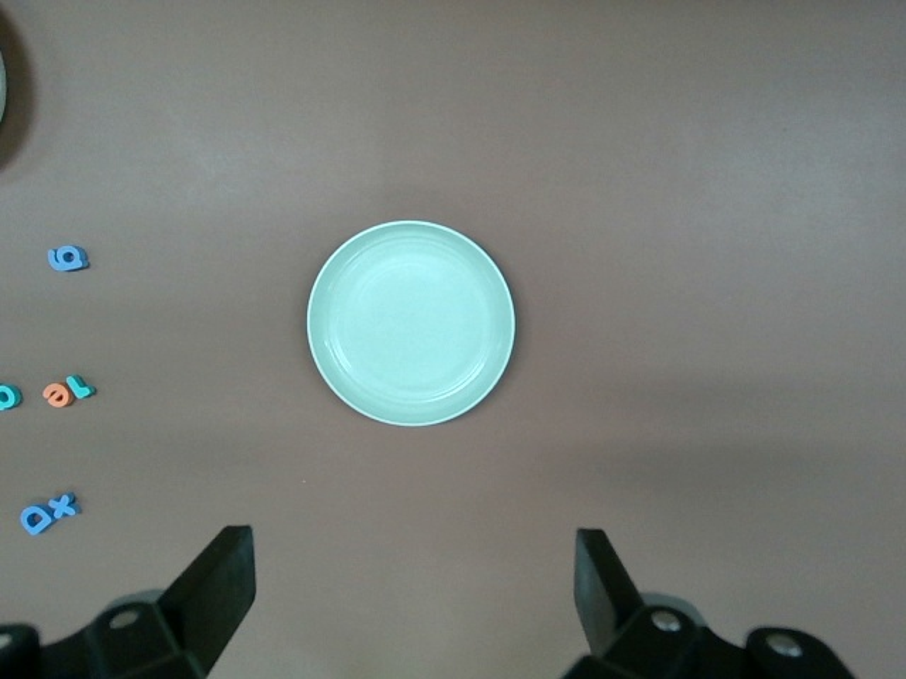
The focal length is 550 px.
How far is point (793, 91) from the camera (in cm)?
50.1
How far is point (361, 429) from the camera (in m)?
0.566
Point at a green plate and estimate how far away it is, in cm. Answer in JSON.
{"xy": [411, 304], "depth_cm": 53.8}
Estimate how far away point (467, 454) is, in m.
0.566
